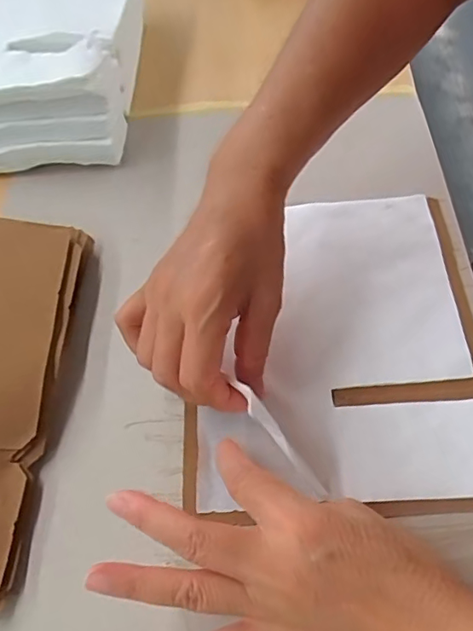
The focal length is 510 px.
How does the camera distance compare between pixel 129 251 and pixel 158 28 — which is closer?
pixel 129 251

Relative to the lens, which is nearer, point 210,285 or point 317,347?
point 210,285

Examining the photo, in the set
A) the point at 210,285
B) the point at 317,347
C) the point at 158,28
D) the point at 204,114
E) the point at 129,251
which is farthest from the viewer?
the point at 158,28

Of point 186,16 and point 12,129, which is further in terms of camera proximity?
point 186,16

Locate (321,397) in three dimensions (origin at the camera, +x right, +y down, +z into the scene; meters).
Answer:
(0.056, 0.054, 0.318)

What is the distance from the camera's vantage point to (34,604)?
0.267 metres

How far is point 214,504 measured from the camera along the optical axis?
0.948 feet

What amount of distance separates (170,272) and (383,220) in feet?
0.626

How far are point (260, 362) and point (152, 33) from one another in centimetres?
43.0

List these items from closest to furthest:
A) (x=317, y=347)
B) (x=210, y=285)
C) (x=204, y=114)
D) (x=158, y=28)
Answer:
(x=210, y=285), (x=317, y=347), (x=204, y=114), (x=158, y=28)

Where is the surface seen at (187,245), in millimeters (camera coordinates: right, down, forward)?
(-25, -37, 294)

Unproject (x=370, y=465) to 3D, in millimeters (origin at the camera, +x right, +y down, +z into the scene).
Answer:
(80, 89, 287)

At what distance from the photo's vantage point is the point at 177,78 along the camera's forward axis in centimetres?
57.1

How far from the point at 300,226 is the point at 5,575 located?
0.297 m

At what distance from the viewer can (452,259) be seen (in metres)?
0.370

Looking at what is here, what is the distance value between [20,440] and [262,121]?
0.235 metres

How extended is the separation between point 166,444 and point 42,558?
92mm

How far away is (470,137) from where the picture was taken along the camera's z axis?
1.610 metres

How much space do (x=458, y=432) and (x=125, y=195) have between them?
323 millimetres

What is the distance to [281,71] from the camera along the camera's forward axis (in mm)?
318

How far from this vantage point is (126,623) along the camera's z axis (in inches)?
9.97

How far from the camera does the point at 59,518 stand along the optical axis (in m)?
0.294

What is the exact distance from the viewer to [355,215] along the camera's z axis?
0.404 m
